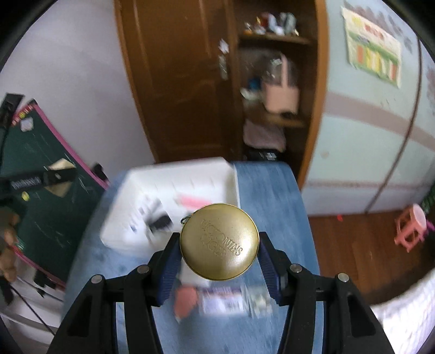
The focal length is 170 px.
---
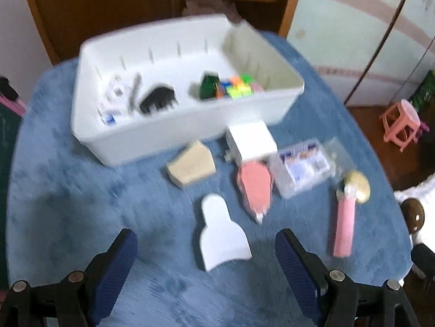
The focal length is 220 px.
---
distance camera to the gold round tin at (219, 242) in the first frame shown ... 101 mm.
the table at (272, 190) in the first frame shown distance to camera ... 448 mm.
